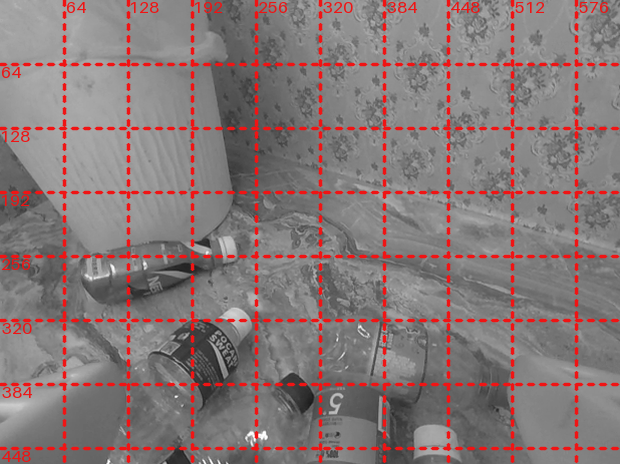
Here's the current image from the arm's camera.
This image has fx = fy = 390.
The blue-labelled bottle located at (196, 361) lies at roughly 12.0 inches from the camera.
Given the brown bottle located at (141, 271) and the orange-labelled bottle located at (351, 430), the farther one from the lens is the brown bottle.
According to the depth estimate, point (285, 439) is 12.3 inches from the camera.
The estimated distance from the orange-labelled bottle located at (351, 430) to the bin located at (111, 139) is 12.9 inches.
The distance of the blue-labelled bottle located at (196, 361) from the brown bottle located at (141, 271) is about 6.0 inches.
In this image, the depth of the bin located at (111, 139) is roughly 14.5 inches.
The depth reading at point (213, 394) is 12.5 inches.
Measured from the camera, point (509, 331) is 14.7 inches away.
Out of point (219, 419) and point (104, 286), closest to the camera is point (219, 419).
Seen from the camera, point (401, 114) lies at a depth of 20.3 inches.
